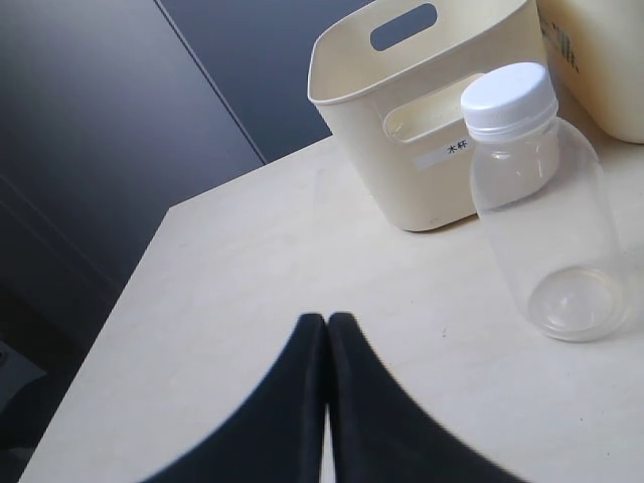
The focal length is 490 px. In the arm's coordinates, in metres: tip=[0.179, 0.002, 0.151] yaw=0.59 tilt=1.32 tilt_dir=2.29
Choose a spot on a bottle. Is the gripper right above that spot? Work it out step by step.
Bottle: at (543, 211)
Spot straight below the gripper: below the image
Offset right in the image ≈ 0.080 m
Offset up in the image ≈ 0.130 m
Image right, in the arm's axes = (cos(yaw), sin(yaw)) = (cos(0.59), sin(0.59)) = (0.831, 0.556)
Image up, in the arm's axes = (-sin(yaw), cos(yaw)) = (-0.556, 0.831)
Move = offset right · image right + offset up · image up = 0.080 · (0.831, 0.556) + 0.130 · (-0.556, 0.831) = (-0.006, 0.153) m
New position = tip + move = (0.179, 0.002) + (-0.006, 0.153) = (0.173, 0.155) m
Length of the move = √((-0.006)² + 0.153²) = 0.153 m
Lined up (within 0.02 m)? 0.153 ≥ 0.02, so no
